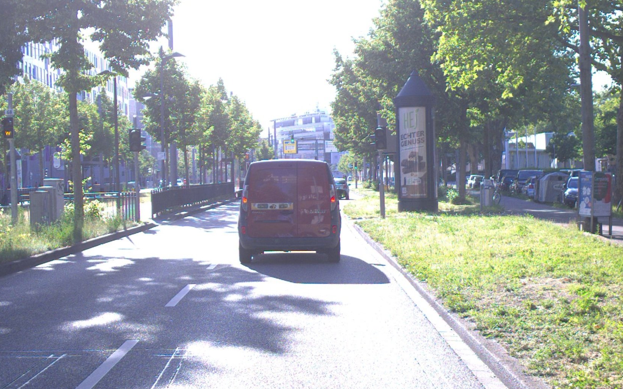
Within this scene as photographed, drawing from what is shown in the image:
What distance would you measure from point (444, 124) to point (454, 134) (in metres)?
6.76

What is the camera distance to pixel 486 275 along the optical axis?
651 inches

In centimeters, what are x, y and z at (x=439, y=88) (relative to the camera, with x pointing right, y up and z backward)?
(481, 397, -4865)

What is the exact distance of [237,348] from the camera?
37.3 feet

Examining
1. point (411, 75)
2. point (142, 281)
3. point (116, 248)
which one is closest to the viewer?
point (142, 281)

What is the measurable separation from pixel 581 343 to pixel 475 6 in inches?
1120

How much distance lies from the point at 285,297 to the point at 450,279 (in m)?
2.18

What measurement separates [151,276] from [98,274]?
1.21 metres

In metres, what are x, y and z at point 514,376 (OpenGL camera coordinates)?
(1.50, -1.33, -9.51)

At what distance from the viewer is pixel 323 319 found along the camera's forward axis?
44.3 ft

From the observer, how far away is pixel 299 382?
31.4 ft

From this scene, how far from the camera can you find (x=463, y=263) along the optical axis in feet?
63.4

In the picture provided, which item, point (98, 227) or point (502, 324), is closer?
point (502, 324)

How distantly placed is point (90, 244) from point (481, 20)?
12.0m

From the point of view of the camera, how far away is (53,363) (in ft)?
34.3

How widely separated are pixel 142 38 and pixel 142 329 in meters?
22.1

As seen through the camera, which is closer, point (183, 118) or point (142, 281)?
point (142, 281)

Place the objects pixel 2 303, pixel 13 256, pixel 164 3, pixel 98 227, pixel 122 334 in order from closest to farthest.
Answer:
pixel 122 334 → pixel 2 303 → pixel 13 256 → pixel 98 227 → pixel 164 3

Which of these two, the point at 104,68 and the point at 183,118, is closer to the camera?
the point at 104,68

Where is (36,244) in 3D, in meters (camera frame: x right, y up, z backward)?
(-4.92, -0.89, -23.20)

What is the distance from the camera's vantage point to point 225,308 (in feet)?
48.3

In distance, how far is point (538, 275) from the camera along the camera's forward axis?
645 inches

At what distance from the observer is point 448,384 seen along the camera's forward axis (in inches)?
370
